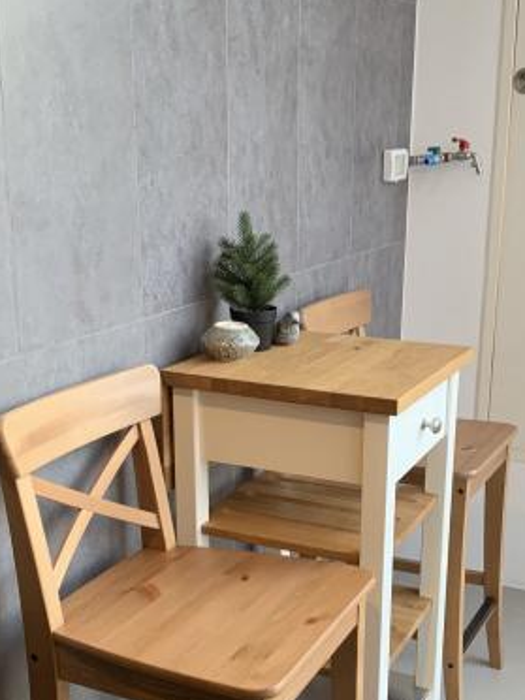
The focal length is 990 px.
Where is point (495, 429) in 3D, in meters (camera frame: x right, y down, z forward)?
(0.56, 0.19, 2.34)

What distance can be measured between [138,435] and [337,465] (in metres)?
0.34

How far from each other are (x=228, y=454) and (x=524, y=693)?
1.13 meters

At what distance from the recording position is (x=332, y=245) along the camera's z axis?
2451 mm

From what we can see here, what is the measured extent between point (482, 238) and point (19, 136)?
1659 millimetres

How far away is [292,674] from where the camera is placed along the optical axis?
1291 mm

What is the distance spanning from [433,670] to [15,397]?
43.6 inches

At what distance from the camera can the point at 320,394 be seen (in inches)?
64.1

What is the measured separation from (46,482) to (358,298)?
1.19 m

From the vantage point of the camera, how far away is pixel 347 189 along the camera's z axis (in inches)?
98.5

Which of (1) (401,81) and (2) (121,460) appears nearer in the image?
(2) (121,460)

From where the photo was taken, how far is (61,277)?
5.08ft

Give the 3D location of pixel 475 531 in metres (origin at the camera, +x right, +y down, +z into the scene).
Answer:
(0.63, 0.54, 2.90)

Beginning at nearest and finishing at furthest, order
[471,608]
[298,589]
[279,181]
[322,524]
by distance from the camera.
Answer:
[298,589]
[322,524]
[279,181]
[471,608]

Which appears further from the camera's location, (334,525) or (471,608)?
(471,608)

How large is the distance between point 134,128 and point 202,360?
0.42 metres

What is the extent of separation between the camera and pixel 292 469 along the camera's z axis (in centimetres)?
168

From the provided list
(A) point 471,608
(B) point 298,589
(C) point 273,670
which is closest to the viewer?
(C) point 273,670

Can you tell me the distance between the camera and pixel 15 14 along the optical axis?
4.67 feet

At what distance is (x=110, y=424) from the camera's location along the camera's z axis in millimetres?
1582

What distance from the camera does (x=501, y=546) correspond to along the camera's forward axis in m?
2.37

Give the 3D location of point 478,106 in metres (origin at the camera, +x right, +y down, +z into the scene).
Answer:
(0.59, -0.66, 2.75)
